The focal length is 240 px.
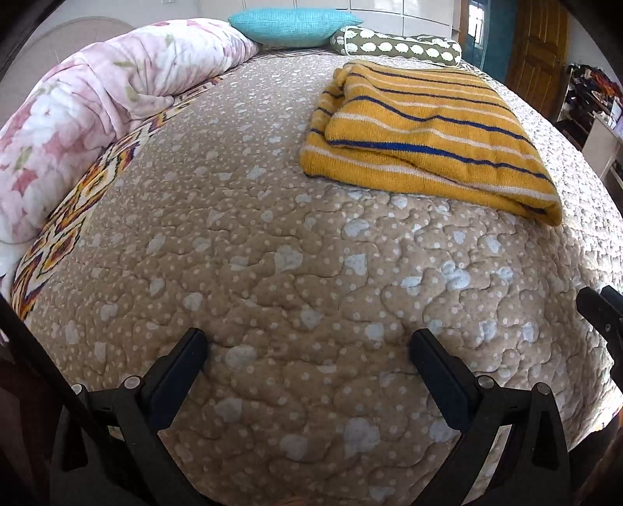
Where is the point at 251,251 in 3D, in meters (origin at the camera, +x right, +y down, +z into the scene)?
(-0.033, -0.005, 0.133)

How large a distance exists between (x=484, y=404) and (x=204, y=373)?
0.362ft

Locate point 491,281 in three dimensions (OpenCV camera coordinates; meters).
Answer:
(0.105, 0.012, 0.109)

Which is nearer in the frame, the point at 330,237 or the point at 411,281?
the point at 411,281

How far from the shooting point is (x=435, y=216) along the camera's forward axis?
5.45 inches

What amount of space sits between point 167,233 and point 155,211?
0.039m

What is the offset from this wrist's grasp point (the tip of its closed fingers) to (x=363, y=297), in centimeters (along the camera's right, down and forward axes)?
(2.6, -1.7, -1.7)

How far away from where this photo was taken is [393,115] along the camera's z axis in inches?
5.54

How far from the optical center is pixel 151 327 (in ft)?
0.338

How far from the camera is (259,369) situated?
9.5cm

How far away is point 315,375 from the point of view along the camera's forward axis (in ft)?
0.305

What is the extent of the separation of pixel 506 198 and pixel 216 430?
8.88 inches

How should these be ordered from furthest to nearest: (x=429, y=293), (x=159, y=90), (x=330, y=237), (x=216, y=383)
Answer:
(x=159, y=90)
(x=330, y=237)
(x=429, y=293)
(x=216, y=383)

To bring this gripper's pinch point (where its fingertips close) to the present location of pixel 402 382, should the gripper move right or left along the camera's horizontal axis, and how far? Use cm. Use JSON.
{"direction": "right", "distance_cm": 4.0}

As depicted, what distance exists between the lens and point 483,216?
0.136 metres

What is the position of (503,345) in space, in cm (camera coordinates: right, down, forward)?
(10.1, 4.4, 8.9)

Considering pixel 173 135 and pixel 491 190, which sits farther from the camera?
pixel 173 135

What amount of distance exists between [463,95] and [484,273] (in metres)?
0.176

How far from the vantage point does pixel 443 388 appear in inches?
2.70

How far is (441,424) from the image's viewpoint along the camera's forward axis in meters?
0.075

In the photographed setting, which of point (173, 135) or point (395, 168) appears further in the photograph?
point (173, 135)

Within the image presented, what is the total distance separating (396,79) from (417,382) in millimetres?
247

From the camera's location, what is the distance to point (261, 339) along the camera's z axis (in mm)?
103

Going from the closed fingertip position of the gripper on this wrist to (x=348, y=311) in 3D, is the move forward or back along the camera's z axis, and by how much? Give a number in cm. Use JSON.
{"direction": "back", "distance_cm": 2.1}

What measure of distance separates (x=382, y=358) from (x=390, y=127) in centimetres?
14.1

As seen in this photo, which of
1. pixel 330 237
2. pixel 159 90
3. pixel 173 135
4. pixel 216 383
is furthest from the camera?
pixel 159 90

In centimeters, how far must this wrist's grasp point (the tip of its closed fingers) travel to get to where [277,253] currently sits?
4.2
